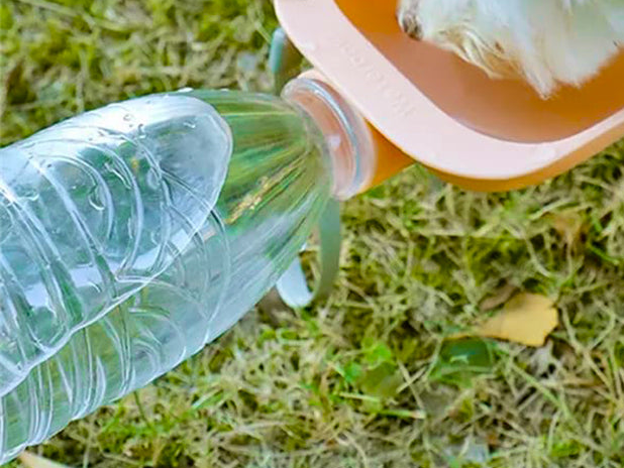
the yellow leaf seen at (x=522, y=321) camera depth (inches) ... 25.5
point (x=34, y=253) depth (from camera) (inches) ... 21.4
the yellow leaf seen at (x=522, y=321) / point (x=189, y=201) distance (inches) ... 5.7
